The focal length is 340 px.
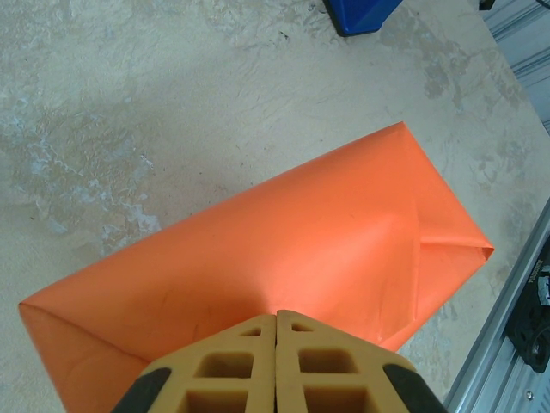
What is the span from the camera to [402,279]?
0.11m

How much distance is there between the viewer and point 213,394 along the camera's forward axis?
0.193 feet

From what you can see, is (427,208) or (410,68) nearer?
(427,208)

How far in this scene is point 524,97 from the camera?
0.52 meters

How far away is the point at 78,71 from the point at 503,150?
507 millimetres

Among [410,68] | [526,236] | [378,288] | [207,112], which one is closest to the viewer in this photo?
[378,288]

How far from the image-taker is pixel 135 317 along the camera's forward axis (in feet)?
0.28

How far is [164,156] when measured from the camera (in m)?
0.24

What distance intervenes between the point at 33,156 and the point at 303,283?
0.650 ft

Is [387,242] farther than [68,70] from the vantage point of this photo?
No

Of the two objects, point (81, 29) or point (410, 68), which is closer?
point (81, 29)

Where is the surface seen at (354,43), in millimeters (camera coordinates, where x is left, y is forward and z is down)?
(-90, 361, -174)

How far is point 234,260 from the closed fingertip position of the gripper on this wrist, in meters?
0.02

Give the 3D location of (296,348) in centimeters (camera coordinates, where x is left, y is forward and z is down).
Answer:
(-0.5, 7.0, 3.0)

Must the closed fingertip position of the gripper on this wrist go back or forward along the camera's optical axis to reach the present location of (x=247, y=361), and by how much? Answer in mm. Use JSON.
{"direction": "back", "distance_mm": 22}

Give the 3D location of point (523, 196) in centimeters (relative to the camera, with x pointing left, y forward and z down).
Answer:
(-35.0, 45.9, -1.1)

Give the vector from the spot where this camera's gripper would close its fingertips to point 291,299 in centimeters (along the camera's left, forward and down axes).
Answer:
(-0.5, 0.3, -0.7)

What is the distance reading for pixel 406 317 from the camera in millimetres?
113

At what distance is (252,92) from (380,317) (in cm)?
23.0

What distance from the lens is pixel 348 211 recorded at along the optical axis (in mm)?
111

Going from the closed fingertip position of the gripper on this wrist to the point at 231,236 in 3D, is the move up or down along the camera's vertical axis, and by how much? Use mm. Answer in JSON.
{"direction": "up", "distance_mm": 25}

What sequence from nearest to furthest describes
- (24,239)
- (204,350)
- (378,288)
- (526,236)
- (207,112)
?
(204,350)
(378,288)
(24,239)
(207,112)
(526,236)

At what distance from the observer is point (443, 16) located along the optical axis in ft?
1.49

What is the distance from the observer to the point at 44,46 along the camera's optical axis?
0.725 ft

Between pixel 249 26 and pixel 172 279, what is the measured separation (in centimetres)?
27.8

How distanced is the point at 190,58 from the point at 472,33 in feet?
1.42

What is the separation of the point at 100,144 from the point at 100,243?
0.07m
